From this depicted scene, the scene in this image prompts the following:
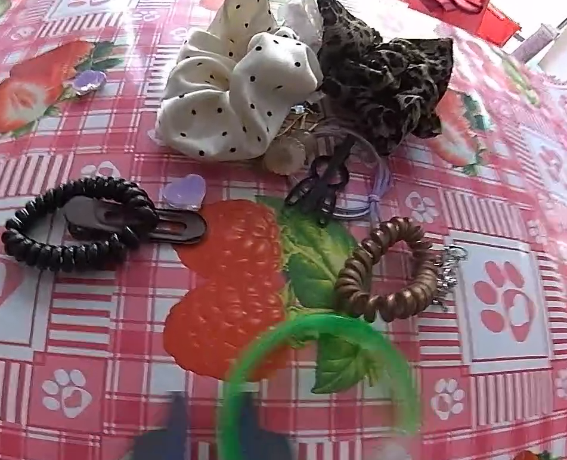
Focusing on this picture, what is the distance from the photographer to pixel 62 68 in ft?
0.604

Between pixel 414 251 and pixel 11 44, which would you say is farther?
pixel 11 44

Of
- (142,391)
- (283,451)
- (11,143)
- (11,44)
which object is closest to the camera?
(283,451)

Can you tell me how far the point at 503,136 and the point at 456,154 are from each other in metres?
0.075

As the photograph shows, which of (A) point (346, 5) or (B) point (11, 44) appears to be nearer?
(B) point (11, 44)

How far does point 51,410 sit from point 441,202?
0.682 feet

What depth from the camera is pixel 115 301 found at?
126mm

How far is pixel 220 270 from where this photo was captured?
142mm

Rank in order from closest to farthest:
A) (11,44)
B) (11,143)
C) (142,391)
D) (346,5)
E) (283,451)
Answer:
1. (283,451)
2. (142,391)
3. (11,143)
4. (11,44)
5. (346,5)

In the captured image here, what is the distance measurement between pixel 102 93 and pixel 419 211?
178 millimetres

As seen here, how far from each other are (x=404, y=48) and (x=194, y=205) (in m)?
0.155

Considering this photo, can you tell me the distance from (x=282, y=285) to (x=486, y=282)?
0.371 feet

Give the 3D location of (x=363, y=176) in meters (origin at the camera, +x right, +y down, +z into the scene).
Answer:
(0.041, -0.028, 0.183)

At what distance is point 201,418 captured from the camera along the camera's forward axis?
0.114 metres

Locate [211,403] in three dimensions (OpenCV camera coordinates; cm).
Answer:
(-2.4, 6.1, 11.8)

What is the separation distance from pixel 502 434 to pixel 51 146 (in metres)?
0.264

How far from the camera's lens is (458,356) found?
0.493ft

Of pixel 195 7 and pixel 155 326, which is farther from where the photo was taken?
pixel 195 7

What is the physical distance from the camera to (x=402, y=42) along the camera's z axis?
21.0cm

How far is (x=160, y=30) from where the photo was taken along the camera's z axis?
0.214 m

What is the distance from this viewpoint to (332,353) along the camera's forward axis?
13.7 centimetres

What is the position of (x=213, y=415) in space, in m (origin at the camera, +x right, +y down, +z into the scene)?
(-0.023, 0.065, 0.116)

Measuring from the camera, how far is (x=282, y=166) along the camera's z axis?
166 millimetres
